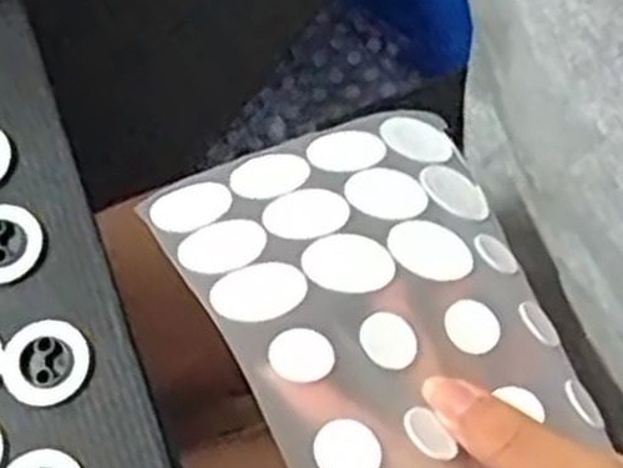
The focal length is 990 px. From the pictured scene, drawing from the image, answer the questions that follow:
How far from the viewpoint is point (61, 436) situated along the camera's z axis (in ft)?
1.076

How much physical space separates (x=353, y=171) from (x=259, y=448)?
25.0 cm

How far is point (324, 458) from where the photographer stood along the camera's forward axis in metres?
0.260

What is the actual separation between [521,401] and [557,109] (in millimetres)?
96

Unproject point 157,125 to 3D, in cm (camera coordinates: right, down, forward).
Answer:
(-15.7, -11.1, 101.7)

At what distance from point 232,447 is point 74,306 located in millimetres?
236

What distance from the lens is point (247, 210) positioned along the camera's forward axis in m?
0.340

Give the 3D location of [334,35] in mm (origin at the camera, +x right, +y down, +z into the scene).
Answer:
(28, -240, 1196)

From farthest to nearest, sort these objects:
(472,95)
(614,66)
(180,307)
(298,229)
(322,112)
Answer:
1. (322,112)
2. (180,307)
3. (472,95)
4. (298,229)
5. (614,66)

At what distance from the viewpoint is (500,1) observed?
0.356m

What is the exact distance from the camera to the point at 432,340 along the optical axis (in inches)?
11.85

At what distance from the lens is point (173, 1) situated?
3.200ft

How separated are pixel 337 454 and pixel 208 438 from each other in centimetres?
30.7

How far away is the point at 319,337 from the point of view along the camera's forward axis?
0.281 meters

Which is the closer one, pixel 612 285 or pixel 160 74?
pixel 612 285

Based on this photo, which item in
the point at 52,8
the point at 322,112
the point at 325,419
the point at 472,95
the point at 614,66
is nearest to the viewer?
the point at 325,419

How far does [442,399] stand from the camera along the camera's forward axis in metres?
0.287

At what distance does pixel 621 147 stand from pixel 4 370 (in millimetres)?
214

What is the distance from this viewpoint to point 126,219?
591 mm

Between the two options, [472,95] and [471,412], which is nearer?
[471,412]

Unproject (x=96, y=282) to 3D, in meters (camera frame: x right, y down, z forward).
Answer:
(-0.074, 0.017, 0.346)

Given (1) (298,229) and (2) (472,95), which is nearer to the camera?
(1) (298,229)

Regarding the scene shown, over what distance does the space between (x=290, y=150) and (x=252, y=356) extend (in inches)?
4.39
